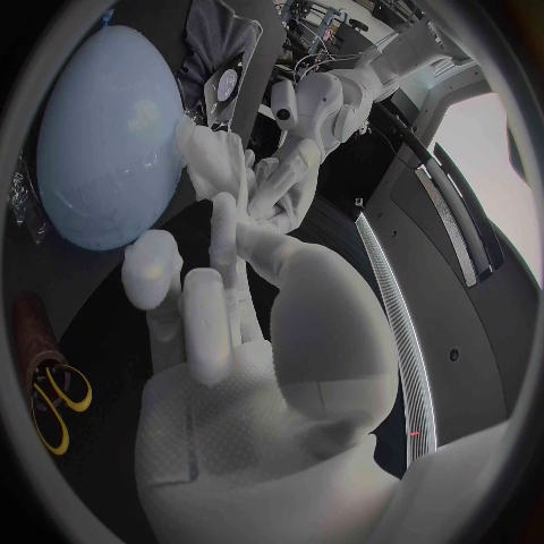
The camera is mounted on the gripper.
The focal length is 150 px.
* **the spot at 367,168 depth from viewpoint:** 2.05 metres
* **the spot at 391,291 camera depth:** 1.26 metres
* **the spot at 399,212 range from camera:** 1.50 metres
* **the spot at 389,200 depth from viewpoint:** 1.75 metres
